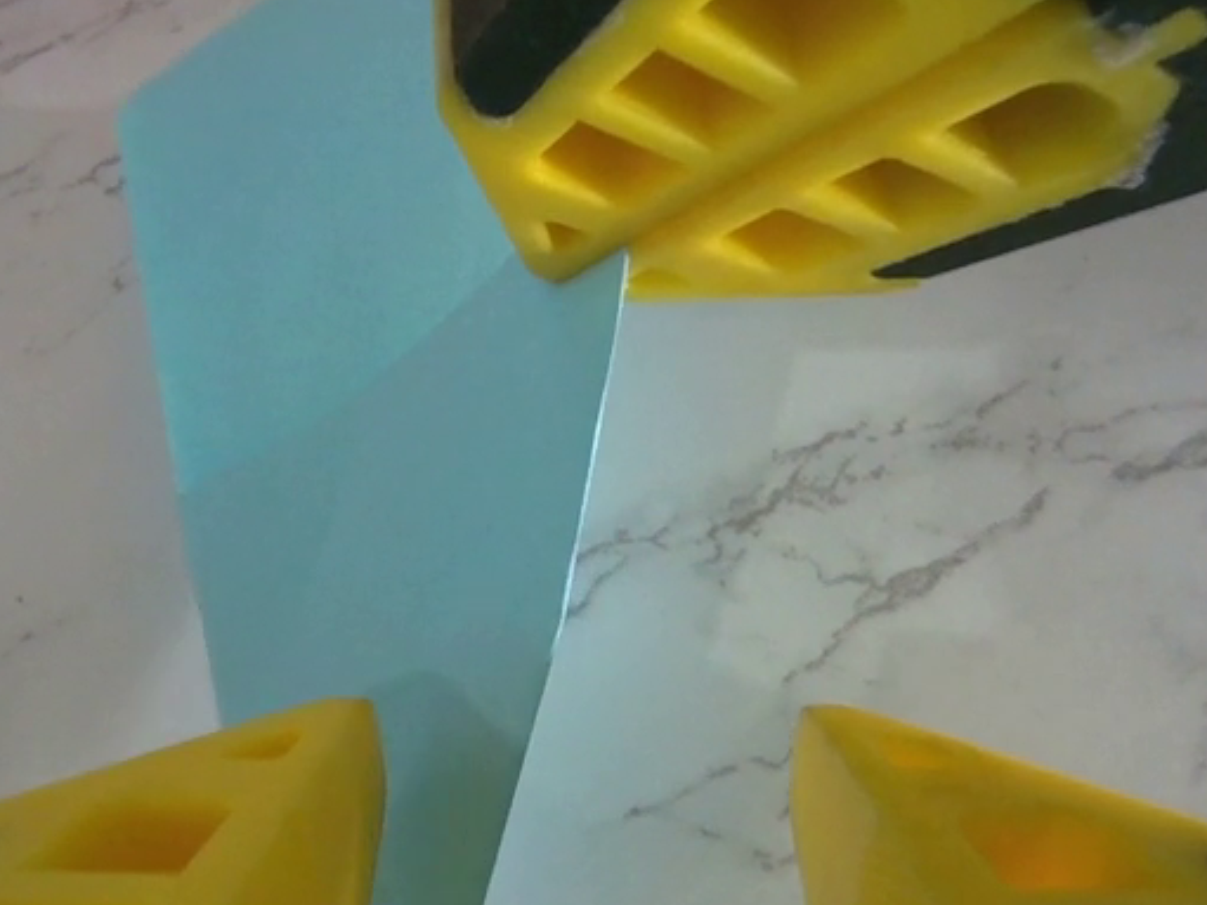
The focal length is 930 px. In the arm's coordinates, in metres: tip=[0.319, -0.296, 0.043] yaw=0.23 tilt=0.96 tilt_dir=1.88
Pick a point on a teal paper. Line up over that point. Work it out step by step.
Teal paper: at (383, 395)
Spot straight below the gripper: (614, 786)
Error right in the picture ≈ -0.037 m
Error up in the picture ≈ 0.060 m
Picture right, in the arm's axes = (cos(yaw), sin(yaw)) = (cos(0.23), sin(0.23)) = (0.974, 0.228)
Picture up, in the arm's axes = (-sin(yaw), cos(yaw)) = (-0.228, 0.974)
Move = error right * picture right + error up * picture up = -0.037 * (0.974, 0.228) + 0.060 * (-0.228, 0.974) = (-0.050, 0.050) m
Goal = tip + move = (0.319, -0.296) + (-0.050, 0.050) = (0.269, -0.246) m
Length of the move = sqrt((-0.050)^2 + 0.050^2) = 0.071 m
Lined up before the move (within 0.02 m)? 0.071 >= 0.02, so no
